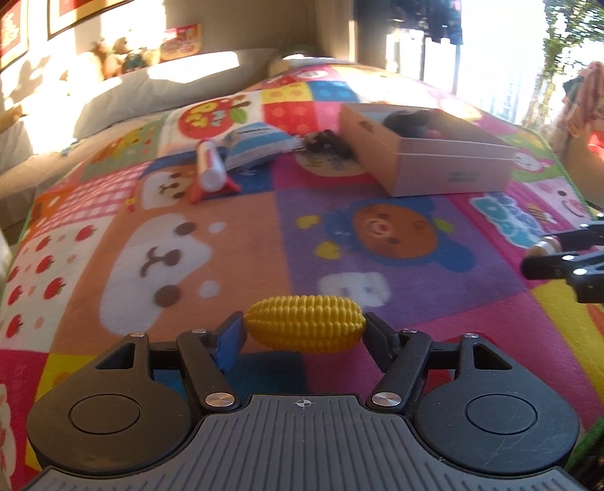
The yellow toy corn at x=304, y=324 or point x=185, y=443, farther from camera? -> It would be the yellow toy corn at x=304, y=324.
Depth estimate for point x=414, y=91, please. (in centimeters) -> That's 56.2 cm.
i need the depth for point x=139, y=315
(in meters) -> About 0.177 m.
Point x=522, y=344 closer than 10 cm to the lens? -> No
